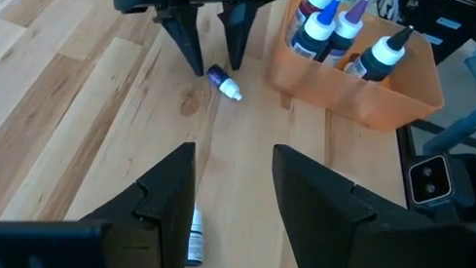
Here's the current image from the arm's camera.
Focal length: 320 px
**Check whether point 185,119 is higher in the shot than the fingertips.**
Yes.

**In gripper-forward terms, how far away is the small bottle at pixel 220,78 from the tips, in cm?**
24cm.

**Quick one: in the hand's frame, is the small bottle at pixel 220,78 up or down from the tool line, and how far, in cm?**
Down: 4cm.

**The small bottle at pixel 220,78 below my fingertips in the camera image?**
No.

